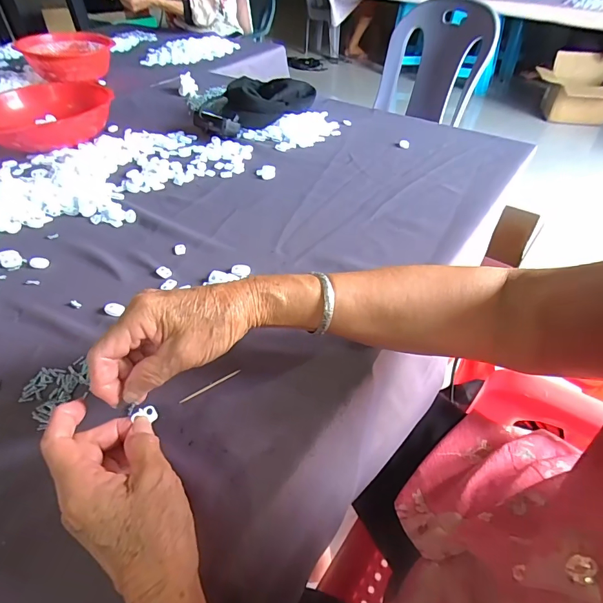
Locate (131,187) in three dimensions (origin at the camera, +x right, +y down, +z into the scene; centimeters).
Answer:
(-27.4, -18.4, 63.0)

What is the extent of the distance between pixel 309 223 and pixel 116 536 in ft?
1.435

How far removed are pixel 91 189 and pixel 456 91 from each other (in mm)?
2244

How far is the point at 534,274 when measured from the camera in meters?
0.302

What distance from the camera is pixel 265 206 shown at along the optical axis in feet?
1.948

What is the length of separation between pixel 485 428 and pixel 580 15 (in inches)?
103.85

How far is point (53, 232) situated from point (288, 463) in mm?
464

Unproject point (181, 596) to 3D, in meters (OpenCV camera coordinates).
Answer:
(-0.066, 0.162, 0.215)

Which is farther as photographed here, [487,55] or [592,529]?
[487,55]

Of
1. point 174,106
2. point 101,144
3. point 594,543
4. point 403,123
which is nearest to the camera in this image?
point 594,543

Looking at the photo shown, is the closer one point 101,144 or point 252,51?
point 101,144

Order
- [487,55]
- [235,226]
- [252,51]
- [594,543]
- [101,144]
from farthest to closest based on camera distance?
1. [252,51]
2. [487,55]
3. [101,144]
4. [235,226]
5. [594,543]

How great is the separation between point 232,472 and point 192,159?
573mm

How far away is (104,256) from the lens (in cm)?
50.5

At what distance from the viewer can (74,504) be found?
0.745 feet

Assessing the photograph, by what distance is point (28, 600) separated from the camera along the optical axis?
25.1 centimetres

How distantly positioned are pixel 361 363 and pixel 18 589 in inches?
11.93

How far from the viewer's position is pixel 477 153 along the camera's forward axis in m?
0.736

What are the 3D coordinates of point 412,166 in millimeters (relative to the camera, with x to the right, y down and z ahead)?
(195, -237, 690)

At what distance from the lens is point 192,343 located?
0.921ft

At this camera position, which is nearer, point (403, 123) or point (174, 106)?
point (403, 123)

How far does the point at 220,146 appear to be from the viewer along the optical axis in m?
0.721

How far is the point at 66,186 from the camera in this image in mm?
604
